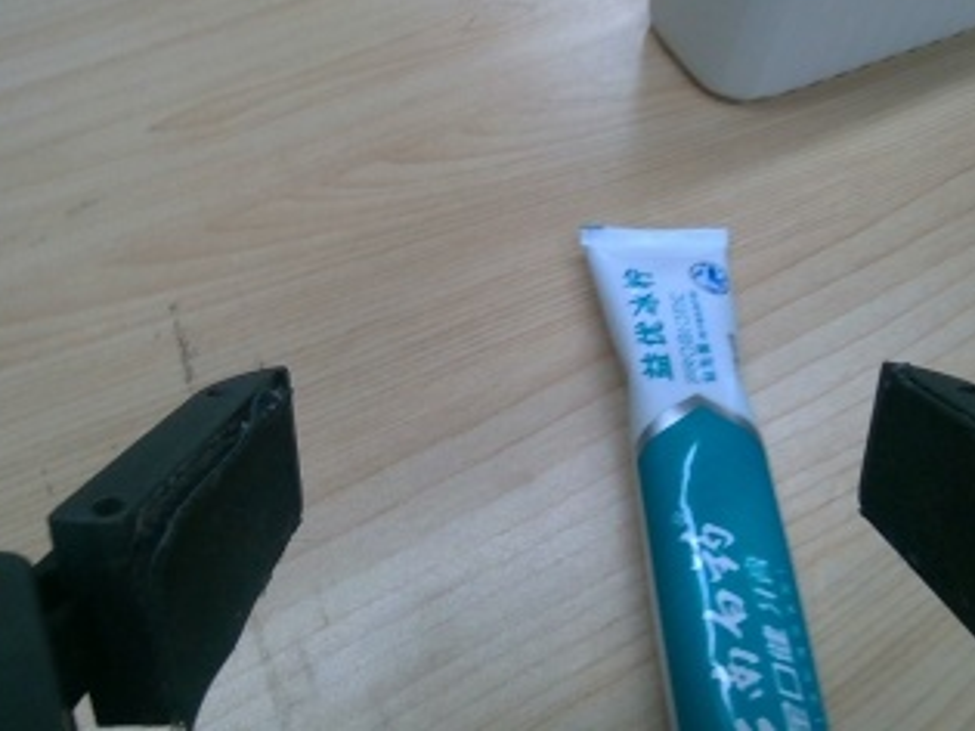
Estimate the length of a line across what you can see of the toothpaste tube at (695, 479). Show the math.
True span ≈ 3.2 cm
Edge pixels: (641, 490), (766, 466)
Span in the image = sqrt((766 - 641)^2 + (490 - 466)^2) = 127 px
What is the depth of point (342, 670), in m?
0.16
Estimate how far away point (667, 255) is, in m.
0.20
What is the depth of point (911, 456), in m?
0.09
